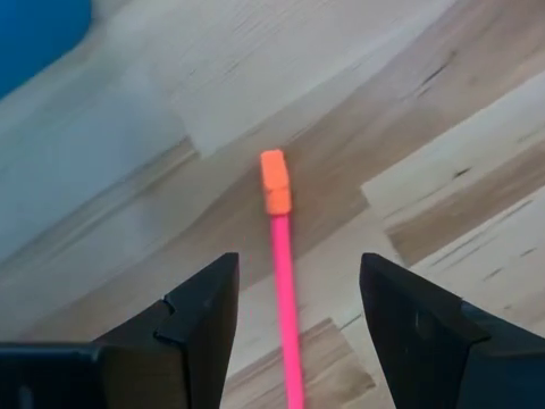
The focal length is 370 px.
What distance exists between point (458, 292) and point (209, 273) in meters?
0.126

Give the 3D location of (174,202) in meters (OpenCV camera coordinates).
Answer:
(-0.040, -0.001, 0.149)

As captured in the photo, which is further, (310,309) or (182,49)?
(310,309)

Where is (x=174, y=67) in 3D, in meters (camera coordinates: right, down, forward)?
(-0.037, -0.052, 0.140)

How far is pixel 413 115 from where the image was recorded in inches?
5.85

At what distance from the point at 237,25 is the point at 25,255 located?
0.410 ft

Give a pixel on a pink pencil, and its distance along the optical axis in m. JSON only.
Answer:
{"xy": [282, 284], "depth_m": 0.154}

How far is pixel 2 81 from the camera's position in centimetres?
13.7

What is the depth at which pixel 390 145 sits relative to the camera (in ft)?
0.493

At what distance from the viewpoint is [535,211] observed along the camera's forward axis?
159 millimetres

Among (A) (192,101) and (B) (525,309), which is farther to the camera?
(B) (525,309)

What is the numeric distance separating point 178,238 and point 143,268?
0.020 metres

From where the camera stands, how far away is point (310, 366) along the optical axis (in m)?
0.166

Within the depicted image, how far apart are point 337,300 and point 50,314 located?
4.85 inches

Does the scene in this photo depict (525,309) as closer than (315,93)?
No

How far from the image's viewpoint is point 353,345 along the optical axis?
165 mm

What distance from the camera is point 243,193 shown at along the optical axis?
0.150 m

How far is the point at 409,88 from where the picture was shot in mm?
146
